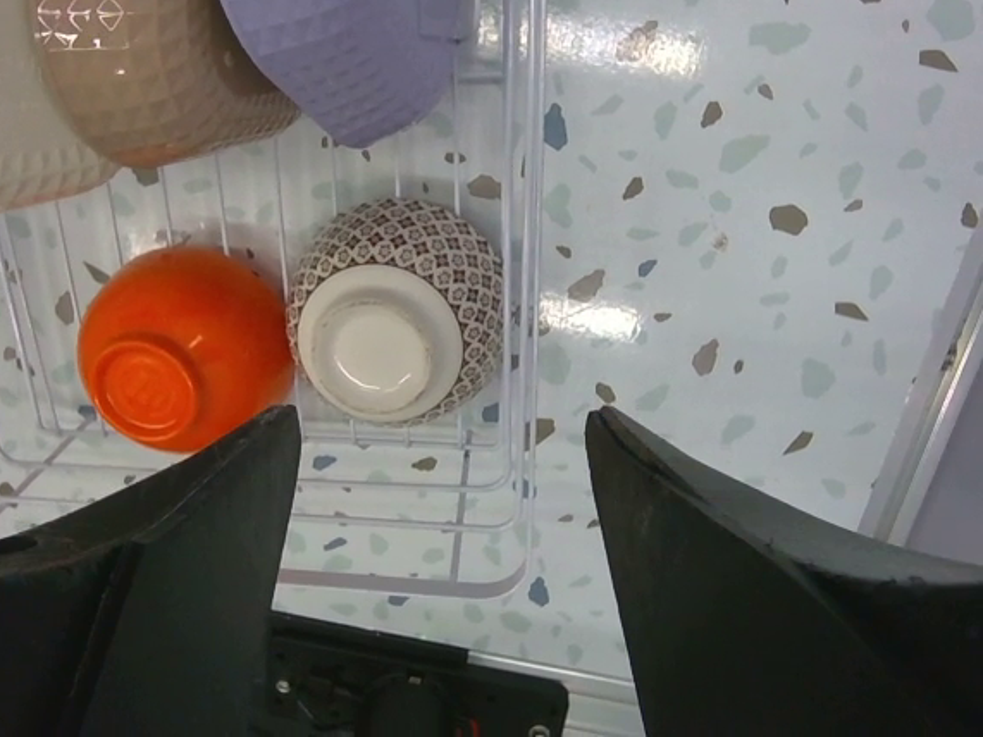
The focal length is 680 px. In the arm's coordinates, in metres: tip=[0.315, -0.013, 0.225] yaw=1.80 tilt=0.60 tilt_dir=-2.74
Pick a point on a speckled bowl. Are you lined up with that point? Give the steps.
Speckled bowl: pixel (384, 315)
Where the gripper would land if it went straight down: (485, 271)
Error right in the image ~ -0.040 m
Error up in the image ~ -0.014 m
Image right, in the arm's axes = (cos(yaw), sin(yaw)) = (cos(1.80), sin(1.80)) = (-0.227, 0.974)
Image up, in the arm's axes = (-sin(yaw), cos(yaw)) = (-0.974, -0.227)
Move = error right * image right + error up * image up = -0.040 * (-0.227, 0.974) + (-0.014) * (-0.974, -0.227) = (0.023, -0.036) m
Goal = tip + move = (0.315, -0.013) + (0.023, -0.036) = (0.338, -0.049) m
Length of the move = sqrt(0.023**2 + (-0.036)**2) = 0.043 m
Lined up (within 0.02 m)? 0.043 >= 0.02, so no
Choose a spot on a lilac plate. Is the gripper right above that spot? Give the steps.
Lilac plate: pixel (341, 0)
Where the gripper would land if it went straight down: (485, 271)
Error right in the image ~ -0.036 m
Error up in the image ~ 0.096 m
Image right, in the arm's axes = (cos(yaw), sin(yaw)) = (cos(1.80), sin(1.80)) = (-0.227, 0.974)
Image up, in the arm's axes = (-sin(yaw), cos(yaw)) = (-0.974, -0.227)
Move = error right * image right + error up * image up = -0.036 * (-0.227, 0.974) + 0.096 * (-0.974, -0.227) = (-0.085, -0.057) m
Goal = tip + move = (0.315, -0.013) + (-0.085, -0.057) = (0.230, -0.070) m
Length of the move = sqrt((-0.085)**2 + (-0.057)**2) = 0.102 m
Lined up (within 0.02 m)? 0.102 >= 0.02, so no
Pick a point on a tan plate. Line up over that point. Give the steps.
Tan plate: pixel (154, 81)
Where the gripper would land if it went straight down: (485, 271)
Error right in the image ~ -0.090 m
Error up in the image ~ 0.074 m
Image right, in the arm's axes = (cos(yaw), sin(yaw)) = (cos(1.80), sin(1.80)) = (-0.227, 0.974)
Image up, in the arm's axes = (-sin(yaw), cos(yaw)) = (-0.974, -0.227)
Move = error right * image right + error up * image up = -0.090 * (-0.227, 0.974) + 0.074 * (-0.974, -0.227) = (-0.052, -0.104) m
Goal = tip + move = (0.315, -0.013) + (-0.052, -0.104) = (0.263, -0.117) m
Length of the move = sqrt((-0.052)**2 + (-0.104)**2) = 0.116 m
Lined up before the move (within 0.02 m)? 0.116 >= 0.02, so no
